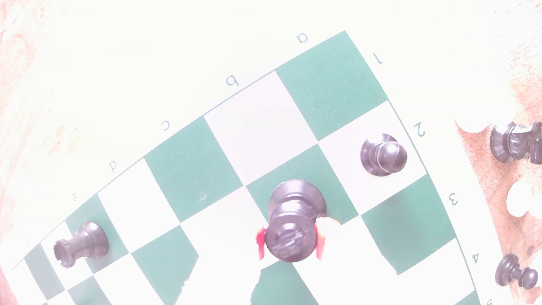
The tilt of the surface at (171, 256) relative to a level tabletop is 0°.
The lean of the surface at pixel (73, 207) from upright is 90°.
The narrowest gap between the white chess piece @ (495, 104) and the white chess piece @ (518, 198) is 3.1 centimetres.
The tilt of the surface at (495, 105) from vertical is 88°.
